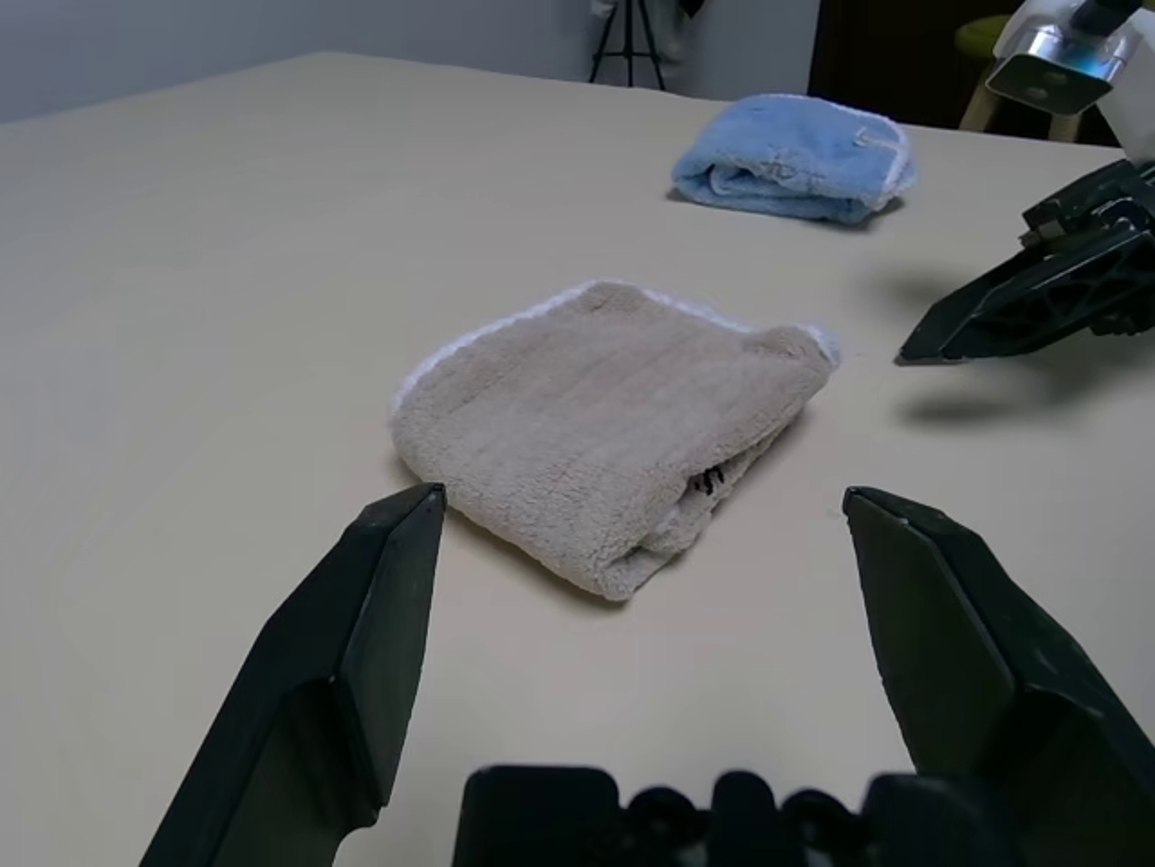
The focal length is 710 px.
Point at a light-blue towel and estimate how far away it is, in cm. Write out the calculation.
Position in the image: (803, 158)
Edges: (695, 143), (915, 172)
Apparent size = sqrt((915 - 695)^2 + (172 - 143)^2) = 222 px
Actual size ≈ 16.3 cm
Depth = focal length * actual size / apparent size = 710 * 16.3 / 222 = 52.1 cm
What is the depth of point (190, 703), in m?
0.224
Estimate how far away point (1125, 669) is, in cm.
22.1
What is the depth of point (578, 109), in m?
0.782
